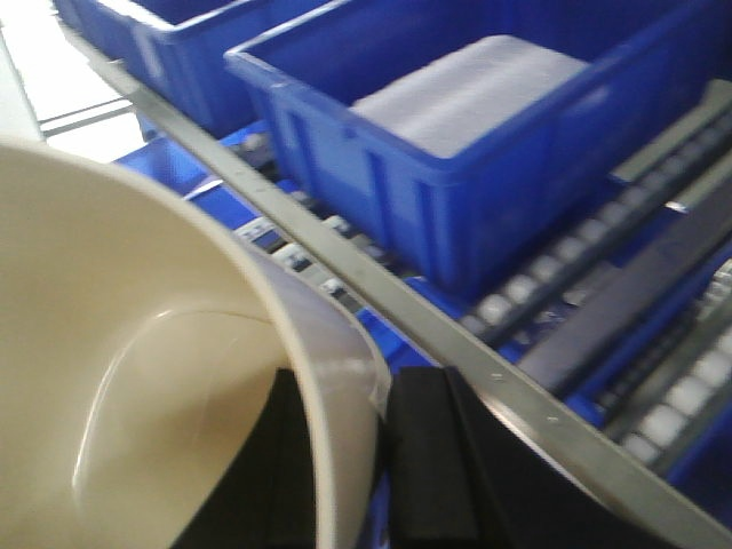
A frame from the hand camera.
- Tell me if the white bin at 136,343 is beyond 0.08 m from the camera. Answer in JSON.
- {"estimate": true}
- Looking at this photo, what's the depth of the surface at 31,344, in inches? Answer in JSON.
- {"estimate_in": 6}
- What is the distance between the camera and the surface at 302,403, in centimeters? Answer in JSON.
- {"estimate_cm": 9}
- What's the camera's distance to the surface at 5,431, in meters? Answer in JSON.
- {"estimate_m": 0.15}
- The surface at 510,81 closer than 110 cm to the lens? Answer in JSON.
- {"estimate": true}
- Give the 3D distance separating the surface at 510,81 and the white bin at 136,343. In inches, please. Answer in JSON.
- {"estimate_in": 25}
